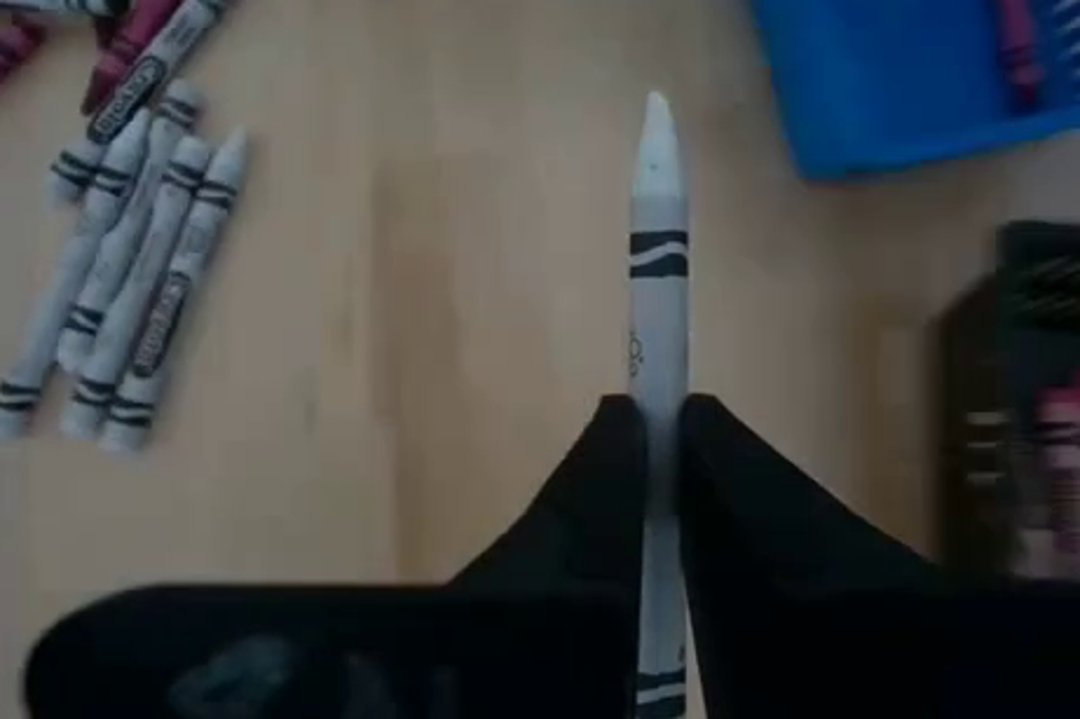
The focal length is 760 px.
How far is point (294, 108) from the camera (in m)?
0.21
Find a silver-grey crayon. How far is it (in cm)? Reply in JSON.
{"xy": [659, 193], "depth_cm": 9.7}
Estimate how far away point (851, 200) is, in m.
0.22
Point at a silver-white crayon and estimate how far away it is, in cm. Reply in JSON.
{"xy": [139, 396], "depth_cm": 19.3}
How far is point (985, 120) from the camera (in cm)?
22.9
